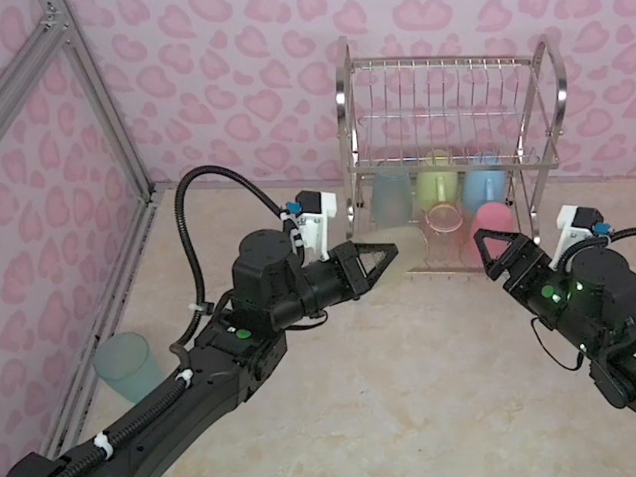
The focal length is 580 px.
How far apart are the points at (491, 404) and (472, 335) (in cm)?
13.2
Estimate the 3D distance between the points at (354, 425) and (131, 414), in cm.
46.0
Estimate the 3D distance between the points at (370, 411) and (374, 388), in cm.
4.2
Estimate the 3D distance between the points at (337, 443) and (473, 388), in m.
0.23
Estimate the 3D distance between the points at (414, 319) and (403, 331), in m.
0.03
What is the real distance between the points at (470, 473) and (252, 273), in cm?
48.4
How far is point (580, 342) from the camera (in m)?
0.64
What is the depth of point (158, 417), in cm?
49.5
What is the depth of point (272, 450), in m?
0.88
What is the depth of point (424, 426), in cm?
89.7
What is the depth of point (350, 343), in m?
1.00
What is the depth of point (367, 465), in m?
0.86
